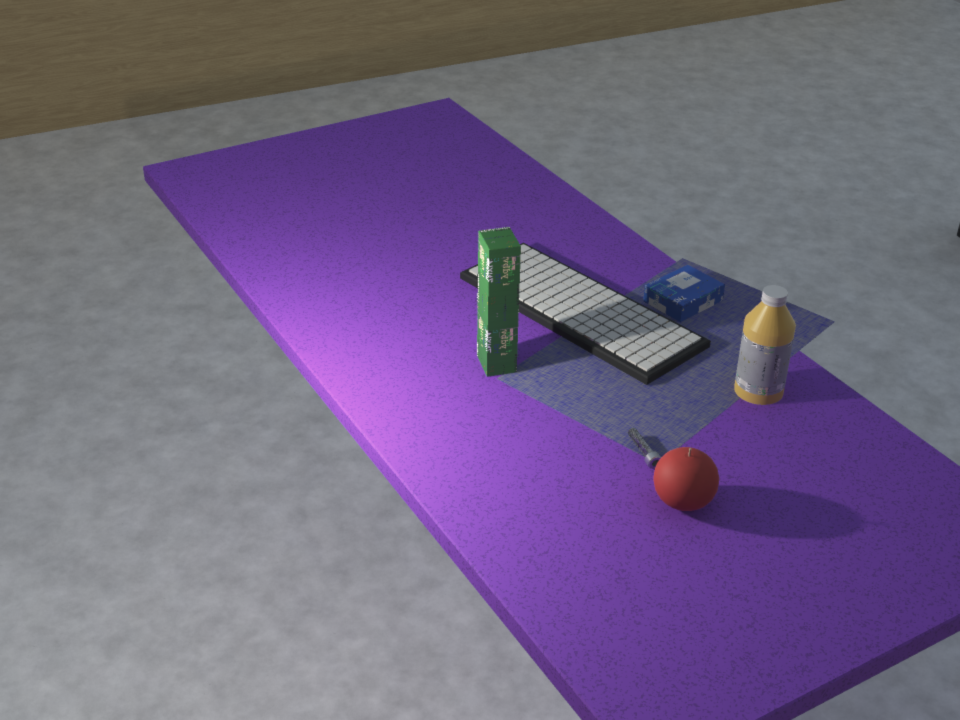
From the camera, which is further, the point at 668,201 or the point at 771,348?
the point at 668,201

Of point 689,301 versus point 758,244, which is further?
point 758,244

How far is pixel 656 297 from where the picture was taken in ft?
5.914

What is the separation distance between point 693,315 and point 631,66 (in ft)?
10.023

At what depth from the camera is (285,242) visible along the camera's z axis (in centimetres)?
195.6

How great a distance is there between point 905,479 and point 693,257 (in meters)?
2.078

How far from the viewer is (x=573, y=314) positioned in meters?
1.767

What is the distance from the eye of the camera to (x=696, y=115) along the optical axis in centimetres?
432.4

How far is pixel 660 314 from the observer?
5.824 ft

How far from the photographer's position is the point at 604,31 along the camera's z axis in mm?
4865

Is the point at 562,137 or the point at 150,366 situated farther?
the point at 562,137

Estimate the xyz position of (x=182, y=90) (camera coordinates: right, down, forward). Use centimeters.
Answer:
(-99.3, -89.9, 428.1)

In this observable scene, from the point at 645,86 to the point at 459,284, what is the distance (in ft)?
9.385

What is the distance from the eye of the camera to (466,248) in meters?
1.947

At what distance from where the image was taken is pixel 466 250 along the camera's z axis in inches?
76.47

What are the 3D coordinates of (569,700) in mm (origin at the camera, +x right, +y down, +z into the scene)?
(88, 335, 1263)

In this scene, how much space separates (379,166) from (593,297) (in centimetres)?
54.9
